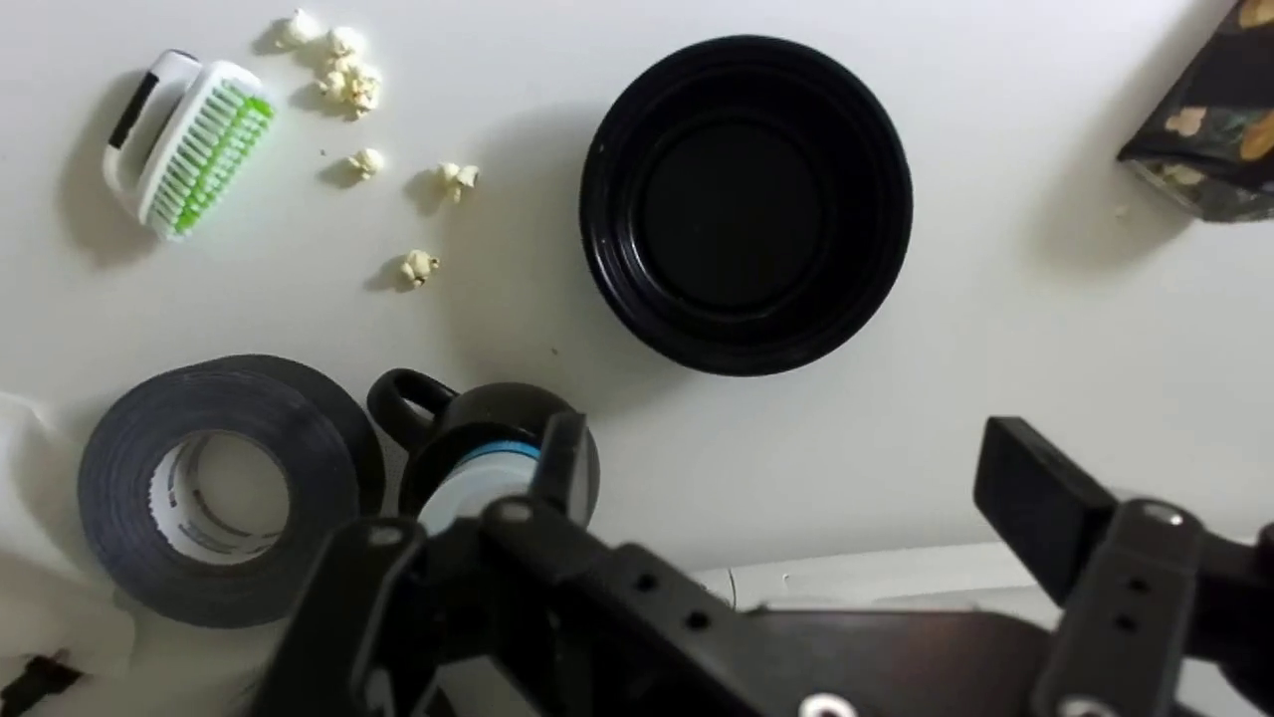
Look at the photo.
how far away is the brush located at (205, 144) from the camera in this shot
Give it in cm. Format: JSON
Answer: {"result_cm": 40}
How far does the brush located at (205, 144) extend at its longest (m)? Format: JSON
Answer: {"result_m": 0.10}
